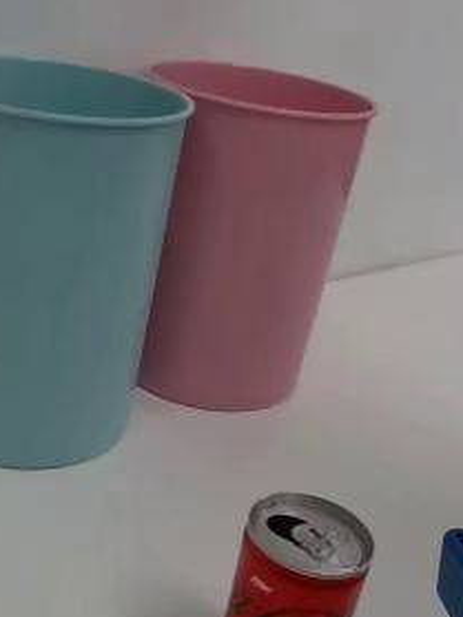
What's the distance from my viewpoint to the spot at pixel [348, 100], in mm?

657 millimeters.

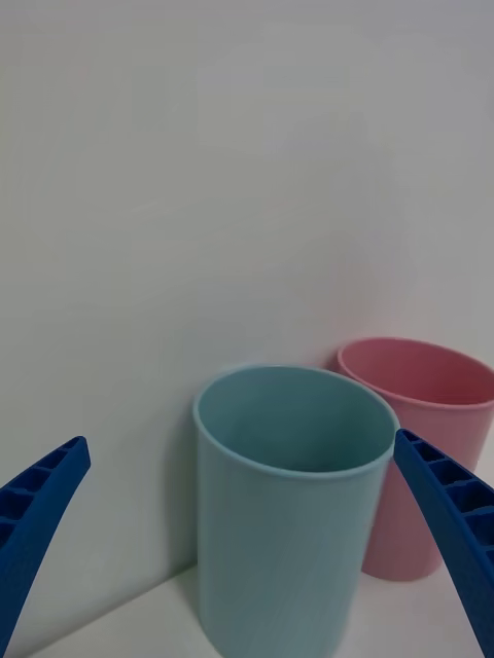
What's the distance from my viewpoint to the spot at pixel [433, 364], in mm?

486 millimeters.

